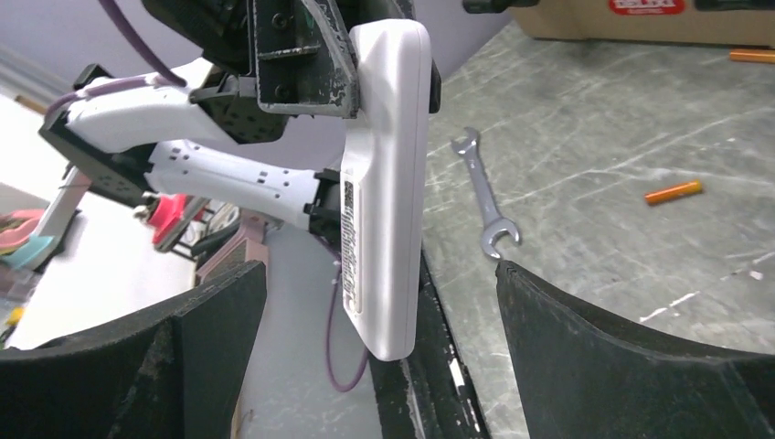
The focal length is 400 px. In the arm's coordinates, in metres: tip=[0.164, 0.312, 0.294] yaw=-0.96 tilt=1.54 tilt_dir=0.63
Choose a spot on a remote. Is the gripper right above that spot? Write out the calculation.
Remote: at (388, 183)
Spot straight below the gripper: (379, 267)
Error right in the image ≈ 0.021 m
Error up in the image ≈ 0.016 m
Image right, in the arm's axes = (cos(yaw), sin(yaw)) = (cos(-0.96), sin(-0.96)) = (0.574, -0.819)
Image up, in the arm's axes = (-sin(yaw), cos(yaw)) = (0.819, 0.574)
Move = error right × image right + error up × image up = 0.021 × (0.574, -0.819) + 0.016 × (0.819, 0.574) = (0.025, -0.008) m
Goal = tip + move = (0.164, 0.312) + (0.025, -0.008) = (0.189, 0.304) m
Distance to move = √(0.025² + (-0.008)²) = 0.026 m
Lined up (within 0.02 m)? 0.026 ≥ 0.02, so no
